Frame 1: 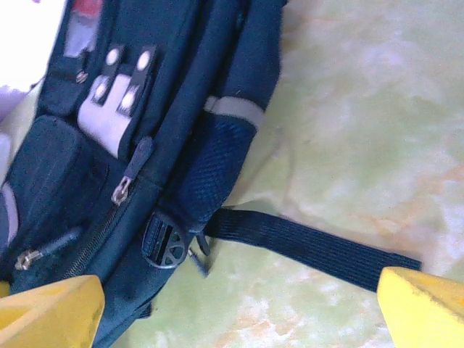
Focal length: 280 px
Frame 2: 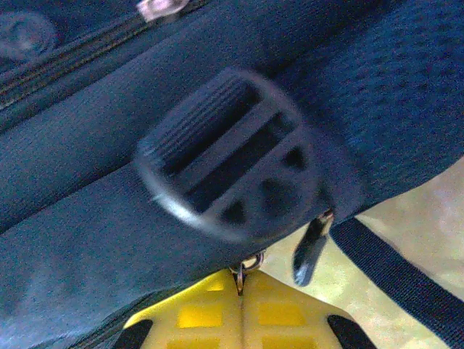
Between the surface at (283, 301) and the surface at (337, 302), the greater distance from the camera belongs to the surface at (337, 302).
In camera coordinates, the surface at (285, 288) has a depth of 7.7 centimetres.
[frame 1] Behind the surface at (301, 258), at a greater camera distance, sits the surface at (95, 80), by 7.9 centimetres.
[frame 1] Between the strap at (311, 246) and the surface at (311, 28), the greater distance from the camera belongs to the surface at (311, 28).
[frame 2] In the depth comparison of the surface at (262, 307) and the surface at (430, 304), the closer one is the surface at (262, 307).
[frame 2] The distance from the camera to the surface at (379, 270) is 17.4 centimetres.
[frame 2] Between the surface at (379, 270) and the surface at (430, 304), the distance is 3.0 centimetres.
